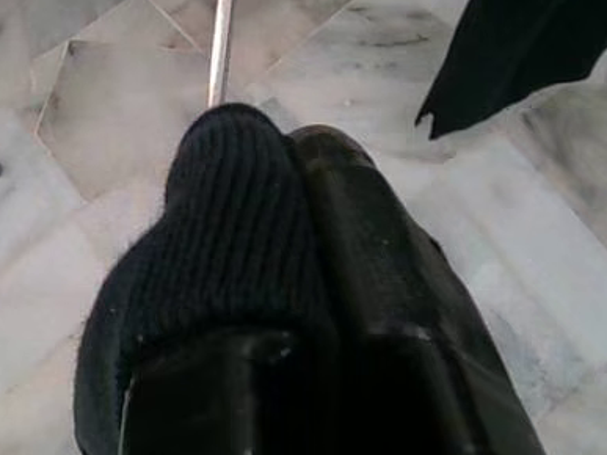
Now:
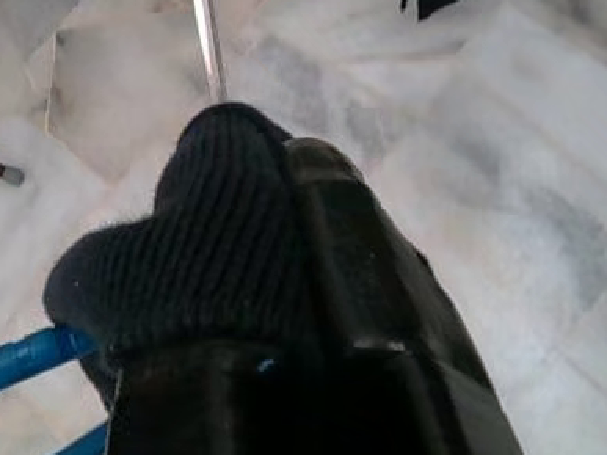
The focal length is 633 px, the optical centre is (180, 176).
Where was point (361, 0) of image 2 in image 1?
[366, 89]
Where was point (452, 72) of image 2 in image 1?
[434, 180]
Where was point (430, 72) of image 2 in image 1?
[414, 175]
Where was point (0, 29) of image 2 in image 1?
[15, 22]
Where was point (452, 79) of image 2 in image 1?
[433, 186]
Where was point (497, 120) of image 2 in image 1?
[466, 235]
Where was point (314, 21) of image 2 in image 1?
[318, 97]
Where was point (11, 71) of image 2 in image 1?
[16, 66]
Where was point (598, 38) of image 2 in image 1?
[573, 183]
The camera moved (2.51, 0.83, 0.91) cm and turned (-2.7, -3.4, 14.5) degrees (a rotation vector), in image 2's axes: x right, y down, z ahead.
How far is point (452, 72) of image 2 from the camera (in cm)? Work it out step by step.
Same point in image 1: (434, 180)
Lens distortion: small
Corrected for the turn = (434, 180) rotated by (2.7, 3.4, -14.5) degrees = (468, 80)
Disparity in x = 468 - 452 = 16 px
Pixels from centre = 468 - 180 = 288 px
Depth = (focal length * move right - pixels from centre * move ahead) / disparity = (633 * 2.51 - 288 * 0.91) / 16 = (1588.83 - 262.08) / 16 = 1326.75 / 16 = 82.9 cm
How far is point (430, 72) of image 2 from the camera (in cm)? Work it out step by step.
Same point in image 1: (414, 175)
Lens distortion: small
Corrected for the turn = (414, 175) rotated by (2.7, 3.4, -14.5) degrees = (446, 80)
Disparity in x = 446 - 430 = 16 px
Pixels from centre = 446 - 180 = 266 px
Depth = (focal length * move right - pixels from centre * move ahead) / disparity = (633 * 2.51 - 266 * 0.91) / 16 = (1588.83 - 242.06) / 16 = 1346.77 / 16 = 84.2 cm
